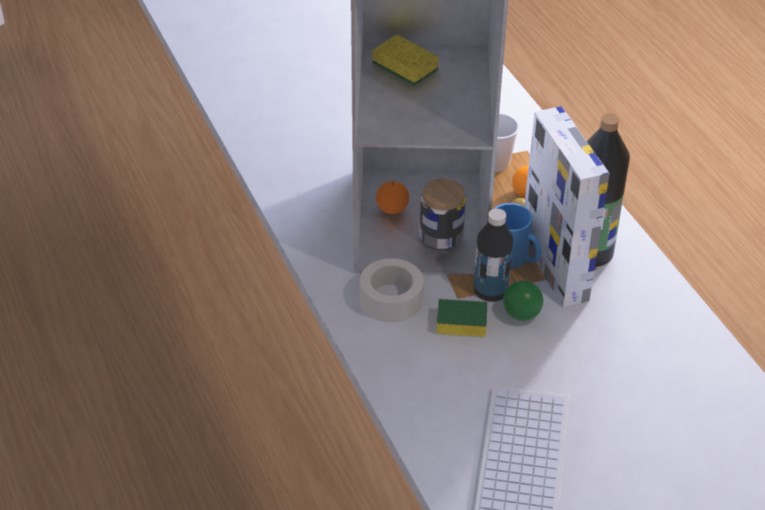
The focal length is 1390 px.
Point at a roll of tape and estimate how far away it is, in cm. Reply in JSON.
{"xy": [391, 304], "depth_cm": 243.1}
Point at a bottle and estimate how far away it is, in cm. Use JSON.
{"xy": [493, 258], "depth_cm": 242.7}
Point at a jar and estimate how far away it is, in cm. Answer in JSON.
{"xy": [442, 213], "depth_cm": 252.4}
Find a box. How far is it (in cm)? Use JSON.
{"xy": [565, 204], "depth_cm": 237.1}
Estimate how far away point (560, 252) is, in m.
2.442
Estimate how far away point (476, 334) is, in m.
2.434
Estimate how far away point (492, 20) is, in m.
2.454
